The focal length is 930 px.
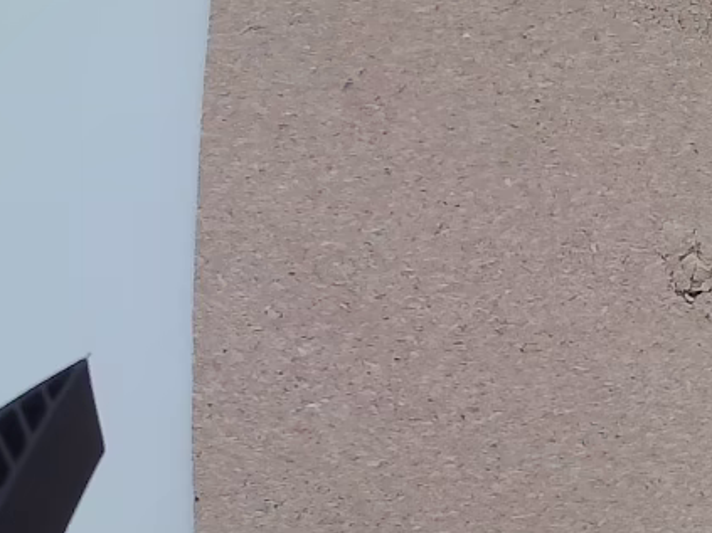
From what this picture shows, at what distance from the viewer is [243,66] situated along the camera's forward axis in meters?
0.226

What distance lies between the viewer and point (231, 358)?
218mm

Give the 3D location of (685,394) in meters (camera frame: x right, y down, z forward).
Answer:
(0.079, 0.031, 0.211)

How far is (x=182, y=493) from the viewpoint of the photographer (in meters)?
0.216

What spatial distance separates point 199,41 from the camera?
0.229 meters

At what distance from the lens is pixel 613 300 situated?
21.4 centimetres

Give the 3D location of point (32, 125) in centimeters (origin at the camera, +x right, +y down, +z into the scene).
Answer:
(-8.7, -3.8, 22.9)

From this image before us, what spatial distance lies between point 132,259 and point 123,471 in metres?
0.052

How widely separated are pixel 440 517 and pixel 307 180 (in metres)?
0.086

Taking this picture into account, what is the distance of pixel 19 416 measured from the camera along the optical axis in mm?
108

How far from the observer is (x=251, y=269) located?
22.0 centimetres

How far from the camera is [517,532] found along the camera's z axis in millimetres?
209

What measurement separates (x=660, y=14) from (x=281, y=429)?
141 millimetres

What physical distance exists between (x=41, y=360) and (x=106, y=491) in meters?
0.037

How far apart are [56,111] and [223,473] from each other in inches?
4.04

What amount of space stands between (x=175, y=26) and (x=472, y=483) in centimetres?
13.7

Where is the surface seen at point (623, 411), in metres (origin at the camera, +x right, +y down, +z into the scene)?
(0.063, 0.034, 0.211)

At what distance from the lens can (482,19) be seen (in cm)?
22.4
